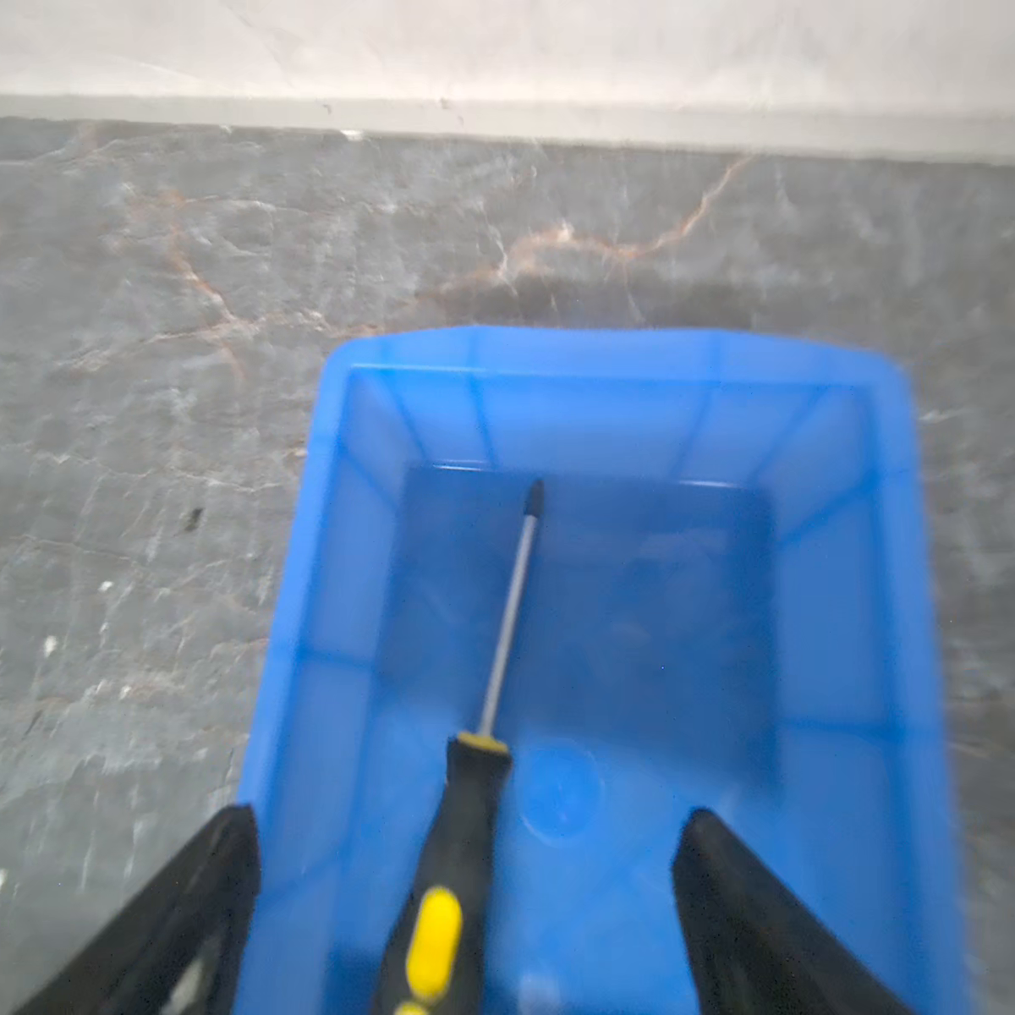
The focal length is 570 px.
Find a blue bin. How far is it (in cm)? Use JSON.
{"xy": [726, 664], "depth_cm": 16.0}
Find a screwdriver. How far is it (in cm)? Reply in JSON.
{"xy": [432, 960], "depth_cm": 13.1}
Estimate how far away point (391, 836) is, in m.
0.162
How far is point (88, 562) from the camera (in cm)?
20.5
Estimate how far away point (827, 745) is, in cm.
12.9
